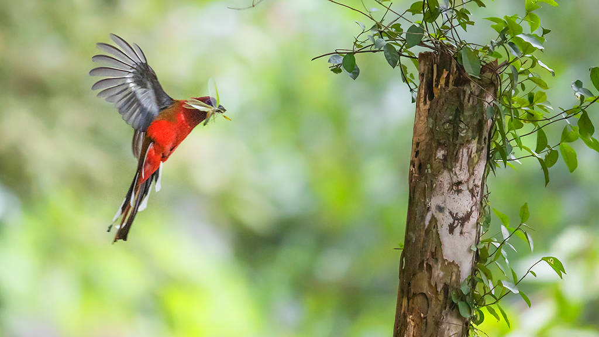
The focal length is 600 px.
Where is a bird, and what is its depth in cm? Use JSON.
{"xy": [145, 120], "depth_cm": 108.6}
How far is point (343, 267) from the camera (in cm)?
148.2
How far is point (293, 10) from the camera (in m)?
1.423
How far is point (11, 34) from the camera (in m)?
1.236
